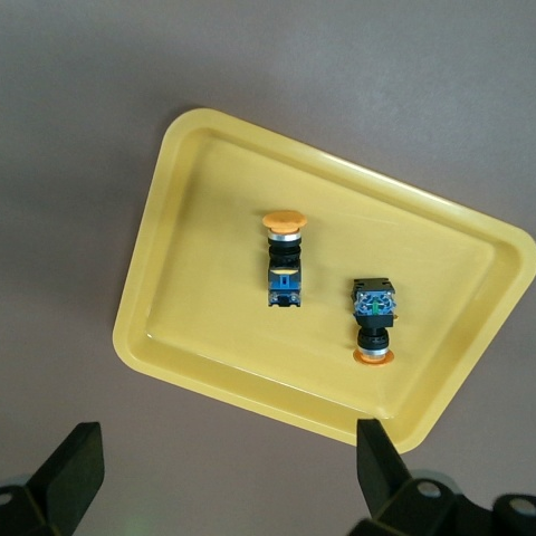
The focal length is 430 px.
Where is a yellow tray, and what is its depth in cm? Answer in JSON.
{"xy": [197, 328], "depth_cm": 44.5}
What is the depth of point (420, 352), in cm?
43.3
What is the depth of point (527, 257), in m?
0.360
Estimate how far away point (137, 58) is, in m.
0.355
